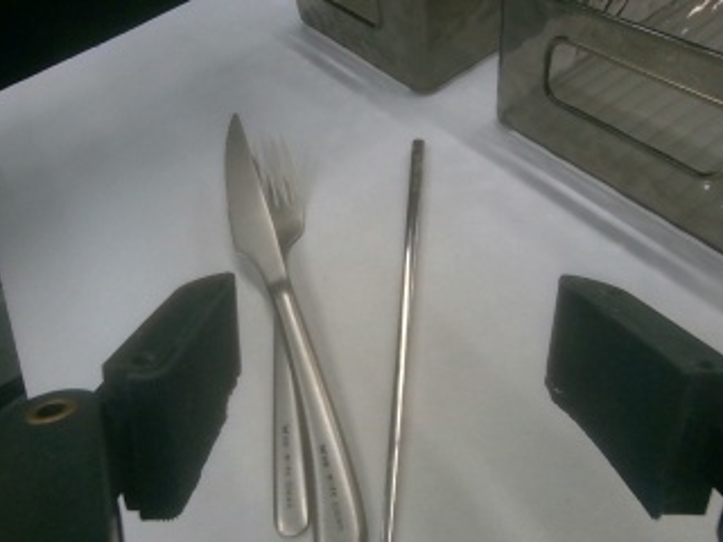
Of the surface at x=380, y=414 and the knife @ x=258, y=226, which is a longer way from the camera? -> I think the knife @ x=258, y=226.
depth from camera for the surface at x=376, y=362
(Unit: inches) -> About 7.9 inches from the camera.
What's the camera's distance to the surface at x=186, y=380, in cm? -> The depth is 7.2 centimetres.
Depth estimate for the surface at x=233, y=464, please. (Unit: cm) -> 18.7 centimetres or so.
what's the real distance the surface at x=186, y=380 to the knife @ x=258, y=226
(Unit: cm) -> Straight line: 17.0 centimetres.
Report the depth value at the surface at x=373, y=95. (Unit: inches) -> The depth is 12.0 inches.
